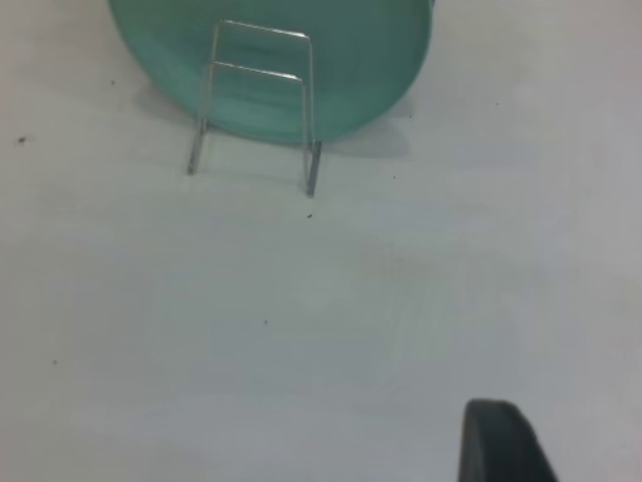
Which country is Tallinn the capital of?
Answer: Estonia
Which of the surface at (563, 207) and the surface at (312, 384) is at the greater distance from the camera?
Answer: The surface at (563, 207), it's more distant.
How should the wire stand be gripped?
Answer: Close the gripper gently around one of its thin wires, taking care not to bend it.
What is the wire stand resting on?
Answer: A pale, flat surface
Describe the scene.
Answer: A pale, lightly speckled surface fills most of the view. At the top, a rounded green object, partly cut off by the frame, is next to a thin metal wire stand. A dark, blurry shape, probably part of the gripper, pokes in at the bottom right.
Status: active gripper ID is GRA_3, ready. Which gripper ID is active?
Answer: The active gripper ID is GRA_3.
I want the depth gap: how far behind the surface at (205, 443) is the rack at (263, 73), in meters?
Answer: Roughly 0.097 m.
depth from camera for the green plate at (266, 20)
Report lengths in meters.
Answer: Roughly 0.499 m from the viewpoint.
